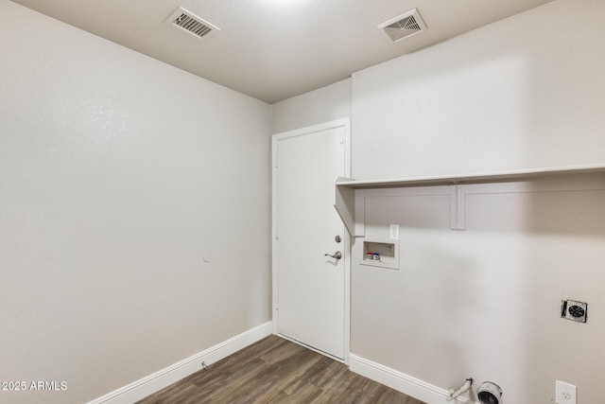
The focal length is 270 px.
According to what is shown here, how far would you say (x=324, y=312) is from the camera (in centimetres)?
264

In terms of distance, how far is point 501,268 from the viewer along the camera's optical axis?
1.70 m

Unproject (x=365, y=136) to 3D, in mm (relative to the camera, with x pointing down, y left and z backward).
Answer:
(-549, -529, -2309)

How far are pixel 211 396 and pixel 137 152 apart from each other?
6.27 ft

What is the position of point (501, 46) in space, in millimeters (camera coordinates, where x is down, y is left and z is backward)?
(-962, -1235, -1702)

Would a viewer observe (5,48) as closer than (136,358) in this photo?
Yes

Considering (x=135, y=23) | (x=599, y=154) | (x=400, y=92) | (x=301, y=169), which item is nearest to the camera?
(x=599, y=154)

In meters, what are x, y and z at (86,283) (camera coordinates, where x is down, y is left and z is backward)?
(0.54, 1.43, -1.82)

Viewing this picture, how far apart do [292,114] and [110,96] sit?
161 centimetres

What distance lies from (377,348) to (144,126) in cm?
254

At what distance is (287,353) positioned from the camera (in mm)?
2666

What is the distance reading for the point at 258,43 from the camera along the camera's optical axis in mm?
1943

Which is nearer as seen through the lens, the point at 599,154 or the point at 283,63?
the point at 599,154

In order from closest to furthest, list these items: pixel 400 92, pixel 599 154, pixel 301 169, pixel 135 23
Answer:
pixel 599 154
pixel 135 23
pixel 400 92
pixel 301 169

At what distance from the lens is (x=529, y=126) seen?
1.61m

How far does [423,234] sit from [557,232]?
72 centimetres

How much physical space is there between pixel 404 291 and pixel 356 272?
41 cm

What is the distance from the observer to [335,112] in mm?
2576

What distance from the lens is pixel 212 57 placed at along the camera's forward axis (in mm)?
2129

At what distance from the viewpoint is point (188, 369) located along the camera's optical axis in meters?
2.30

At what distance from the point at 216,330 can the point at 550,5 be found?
3347mm

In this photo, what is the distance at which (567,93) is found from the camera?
1.52 metres
